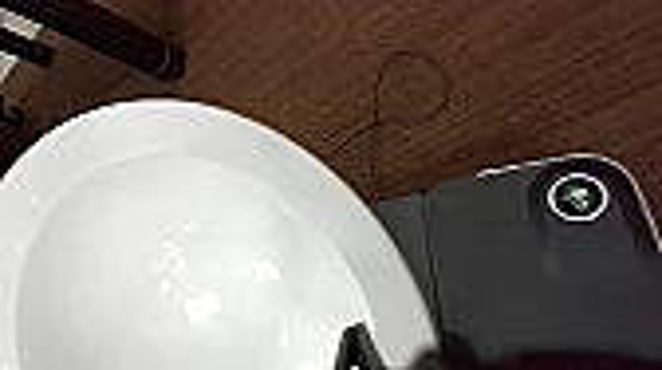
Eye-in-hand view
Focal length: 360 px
Q1. what depth is the spot at (202,88) at
In cm, please. Digits only.
A1. 108.5

Q2. Estimate the true distance between the spot at (17,336) and the spot at (159,179). In cm, please. Digits only.
A2. 9.6

Q3. What is the depth value of the spot at (183,171) in cm? Digits only.
A3. 15.5

Q4. Nearer to camera: the spot at (17,336), or the spot at (163,49)?
A4. spot at (17,336)

Q5. I want the one farther from the camera, the spot at (159,179) or the spot at (502,273).
A5. spot at (502,273)

Q6. How far is the spot at (183,171) away from the spot at (163,49) in cm? Digits only.
A6. 115.8

Q7. Need depth of the spot at (616,340) from the camera. In cm, please. Digits only.
A7. 35.0

